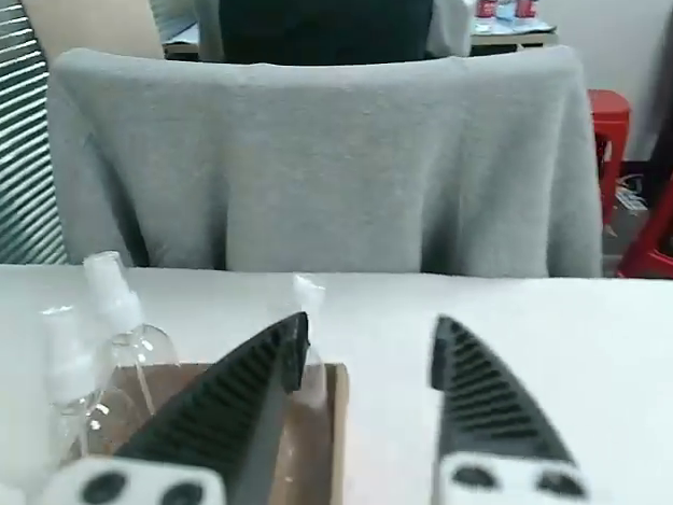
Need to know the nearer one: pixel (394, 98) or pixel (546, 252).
pixel (394, 98)
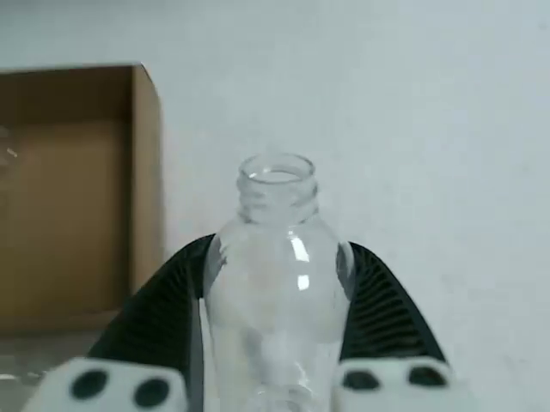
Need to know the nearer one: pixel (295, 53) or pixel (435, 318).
pixel (435, 318)
